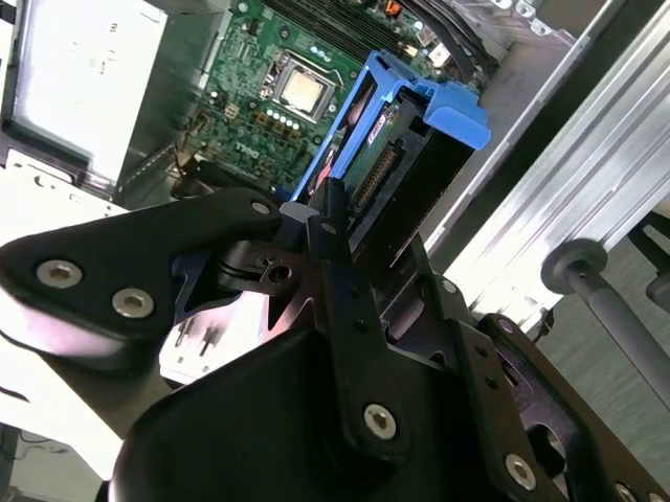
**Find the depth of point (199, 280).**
100 mm

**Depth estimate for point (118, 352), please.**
65 mm

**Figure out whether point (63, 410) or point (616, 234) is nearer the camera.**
point (63, 410)

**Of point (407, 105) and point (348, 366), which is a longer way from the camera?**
point (407, 105)

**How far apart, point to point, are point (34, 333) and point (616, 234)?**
599 mm

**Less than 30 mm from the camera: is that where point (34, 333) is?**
no

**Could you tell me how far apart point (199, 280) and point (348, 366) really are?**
46 mm

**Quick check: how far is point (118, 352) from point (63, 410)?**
13 mm

